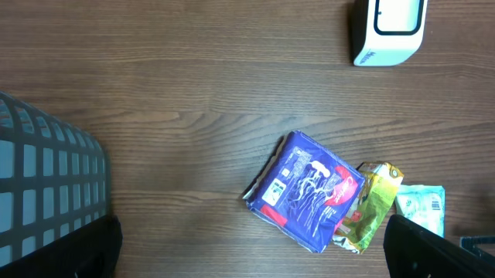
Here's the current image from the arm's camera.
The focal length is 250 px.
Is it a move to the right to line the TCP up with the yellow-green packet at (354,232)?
Yep

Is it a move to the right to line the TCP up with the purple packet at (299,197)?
Yep

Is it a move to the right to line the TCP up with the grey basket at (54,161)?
Nope

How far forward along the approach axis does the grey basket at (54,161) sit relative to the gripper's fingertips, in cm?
Approximately 13 centimeters

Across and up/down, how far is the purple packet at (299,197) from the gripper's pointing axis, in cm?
7 centimeters right, then 15 centimeters down

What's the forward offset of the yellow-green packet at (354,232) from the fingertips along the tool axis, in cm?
Approximately 19 centimeters

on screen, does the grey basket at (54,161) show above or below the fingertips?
Above

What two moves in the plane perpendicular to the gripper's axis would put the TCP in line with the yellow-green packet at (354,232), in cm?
15 centimeters right, then 20 centimeters down

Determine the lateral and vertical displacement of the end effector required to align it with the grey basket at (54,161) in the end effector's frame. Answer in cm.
18 centimeters left, then 5 centimeters down

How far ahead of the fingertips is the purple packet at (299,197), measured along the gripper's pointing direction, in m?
Approximately 0.20 meters

